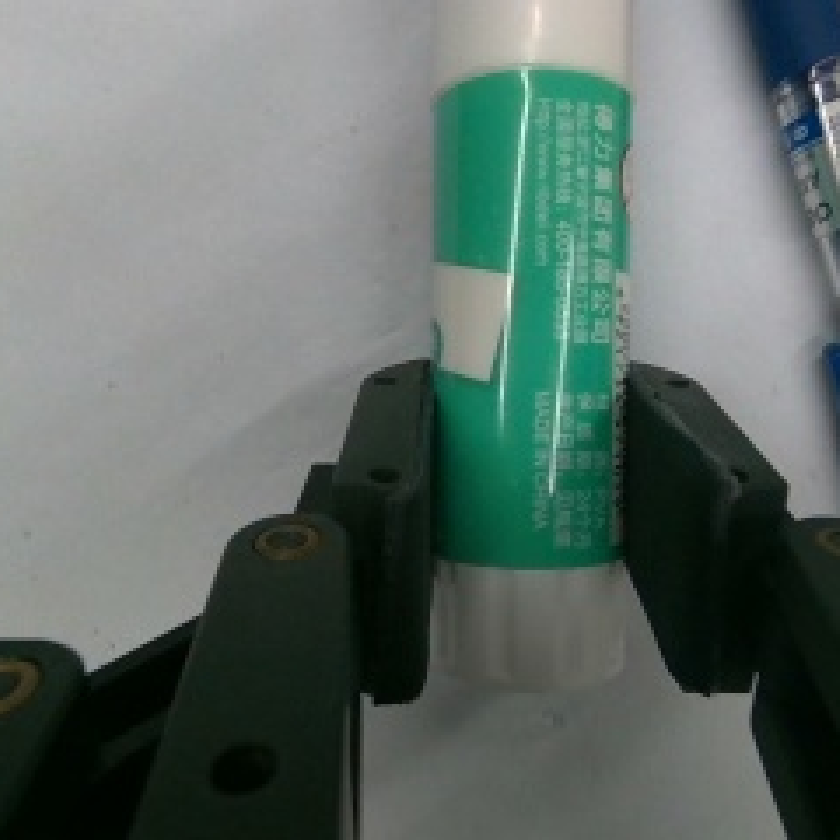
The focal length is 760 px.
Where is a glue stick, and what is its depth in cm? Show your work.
Pixel: (530, 54)
Edges: (435, 344), (624, 344)
Apparent size = 624 − 435 = 189 px
Physical size ≈ 2.1 cm
Distance = focal length × physical size ÷ apparent size = 760 × 2.1 ÷ 189 = 8.4 cm
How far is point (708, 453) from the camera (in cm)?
7.3
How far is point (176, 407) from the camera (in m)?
0.111
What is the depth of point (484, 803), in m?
0.112
